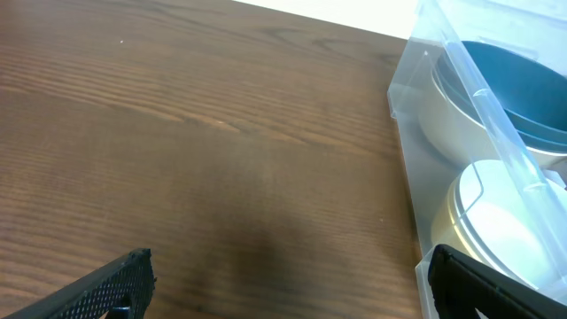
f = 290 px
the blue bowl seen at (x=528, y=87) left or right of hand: right
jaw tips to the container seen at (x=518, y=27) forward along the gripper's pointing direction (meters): 0.33
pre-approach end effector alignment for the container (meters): right: 0.30, then up: 0.06
